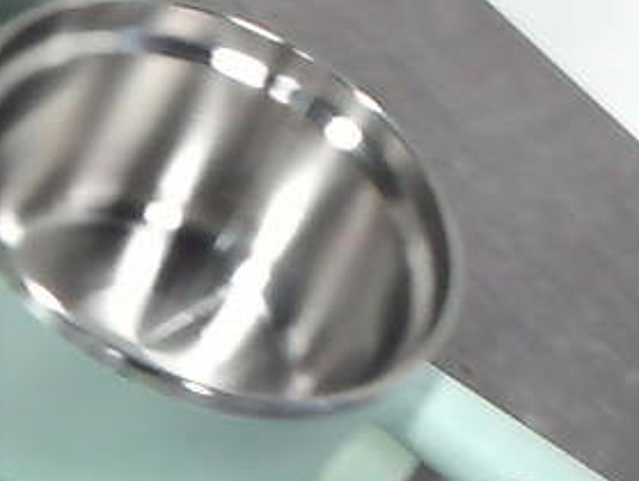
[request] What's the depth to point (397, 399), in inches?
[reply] 12.5 in.
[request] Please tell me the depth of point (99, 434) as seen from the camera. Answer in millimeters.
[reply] 274 mm.
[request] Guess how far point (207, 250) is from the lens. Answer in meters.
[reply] 0.363 m.
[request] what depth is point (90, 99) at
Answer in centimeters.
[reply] 33.6 cm.
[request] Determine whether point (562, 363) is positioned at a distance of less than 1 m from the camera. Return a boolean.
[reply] True
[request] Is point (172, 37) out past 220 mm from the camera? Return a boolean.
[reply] True
